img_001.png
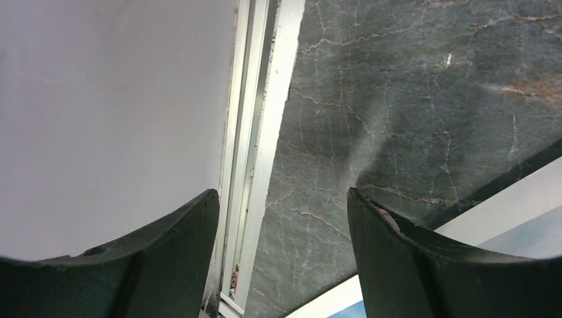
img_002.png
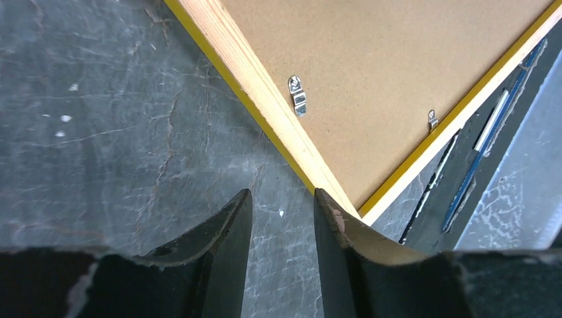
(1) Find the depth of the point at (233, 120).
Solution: 159 millimetres
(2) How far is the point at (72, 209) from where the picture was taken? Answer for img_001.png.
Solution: 176 millimetres
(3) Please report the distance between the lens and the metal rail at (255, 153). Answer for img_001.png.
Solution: 213 millimetres
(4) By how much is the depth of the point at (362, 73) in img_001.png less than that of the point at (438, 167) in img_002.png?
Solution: 156 millimetres
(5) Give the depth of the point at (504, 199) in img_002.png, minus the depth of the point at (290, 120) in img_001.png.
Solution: 231 millimetres
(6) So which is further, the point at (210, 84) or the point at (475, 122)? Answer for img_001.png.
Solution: the point at (210, 84)
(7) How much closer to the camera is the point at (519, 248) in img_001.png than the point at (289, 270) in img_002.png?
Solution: 106 millimetres
